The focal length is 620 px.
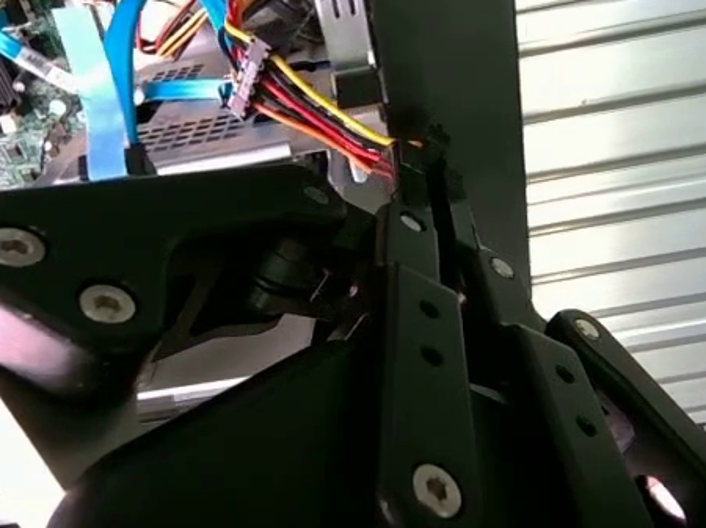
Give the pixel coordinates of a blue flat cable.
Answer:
(126, 49)

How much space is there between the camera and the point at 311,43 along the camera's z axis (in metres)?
0.258

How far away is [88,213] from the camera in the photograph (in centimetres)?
8.2

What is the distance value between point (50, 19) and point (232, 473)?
0.301m

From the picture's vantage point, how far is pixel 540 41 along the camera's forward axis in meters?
0.325

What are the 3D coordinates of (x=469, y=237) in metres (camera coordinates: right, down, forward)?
(0.026, -0.006, 0.136)

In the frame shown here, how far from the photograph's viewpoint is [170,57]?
0.296 meters

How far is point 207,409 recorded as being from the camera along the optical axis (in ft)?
0.242

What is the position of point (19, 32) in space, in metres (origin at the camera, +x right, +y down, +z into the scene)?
(-0.160, -0.112, 0.296)

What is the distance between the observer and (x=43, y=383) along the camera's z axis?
2.79 inches

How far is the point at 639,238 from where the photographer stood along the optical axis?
0.400 meters

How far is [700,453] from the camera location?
0.316 ft

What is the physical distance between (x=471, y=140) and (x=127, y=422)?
4.79 inches

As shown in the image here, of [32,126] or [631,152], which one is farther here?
[631,152]

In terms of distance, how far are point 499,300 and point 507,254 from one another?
3.09 inches

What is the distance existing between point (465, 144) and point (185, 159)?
0.094 m

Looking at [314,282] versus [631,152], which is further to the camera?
[631,152]
